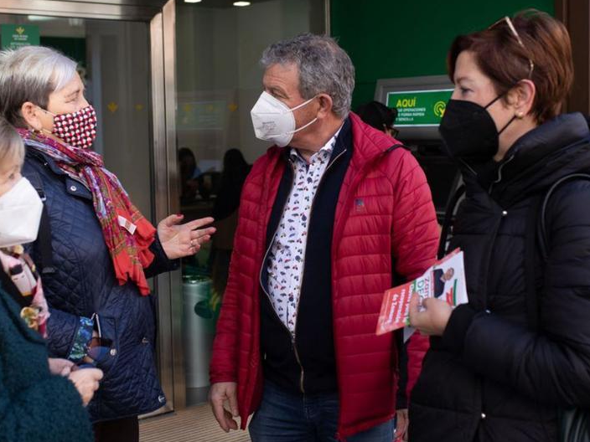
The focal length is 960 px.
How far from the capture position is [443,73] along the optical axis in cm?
612

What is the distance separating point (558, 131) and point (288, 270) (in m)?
0.99

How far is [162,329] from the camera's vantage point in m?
5.61

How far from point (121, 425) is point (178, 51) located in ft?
11.0

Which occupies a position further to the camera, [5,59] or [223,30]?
[223,30]

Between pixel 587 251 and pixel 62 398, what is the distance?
105 cm

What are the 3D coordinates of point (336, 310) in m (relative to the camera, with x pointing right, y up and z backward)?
(0.11, -0.24, -2.61)

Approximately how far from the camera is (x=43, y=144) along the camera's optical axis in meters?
2.61

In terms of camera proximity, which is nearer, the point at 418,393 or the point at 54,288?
the point at 418,393

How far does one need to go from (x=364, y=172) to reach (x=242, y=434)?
9.95 feet

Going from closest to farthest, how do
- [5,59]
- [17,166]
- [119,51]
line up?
[17,166]
[5,59]
[119,51]

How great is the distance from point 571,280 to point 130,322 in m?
1.33

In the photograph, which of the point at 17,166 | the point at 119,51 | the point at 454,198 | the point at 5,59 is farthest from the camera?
the point at 119,51

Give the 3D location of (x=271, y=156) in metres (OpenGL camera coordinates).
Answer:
(-0.07, 0.19, -2.90)

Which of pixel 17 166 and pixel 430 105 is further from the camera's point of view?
pixel 430 105

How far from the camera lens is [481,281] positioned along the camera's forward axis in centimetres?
201

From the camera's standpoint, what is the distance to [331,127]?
110 inches

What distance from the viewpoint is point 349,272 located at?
2.61 metres

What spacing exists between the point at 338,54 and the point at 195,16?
317 cm

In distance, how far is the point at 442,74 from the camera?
6.08m

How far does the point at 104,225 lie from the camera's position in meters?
2.66

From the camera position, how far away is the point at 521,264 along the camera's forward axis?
1963 mm

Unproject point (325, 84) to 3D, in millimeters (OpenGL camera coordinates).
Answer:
(88, 396, -2766)
